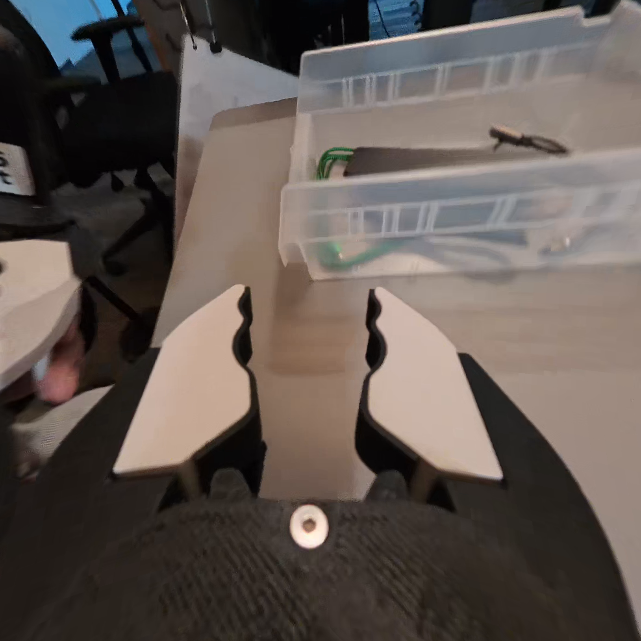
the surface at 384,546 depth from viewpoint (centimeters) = 5
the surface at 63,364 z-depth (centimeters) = 13
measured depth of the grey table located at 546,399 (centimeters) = 21
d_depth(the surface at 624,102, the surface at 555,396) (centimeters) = 6
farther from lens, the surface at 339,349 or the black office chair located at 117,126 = black office chair located at 117,126
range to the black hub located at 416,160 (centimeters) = 31
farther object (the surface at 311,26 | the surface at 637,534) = surface at 311,26
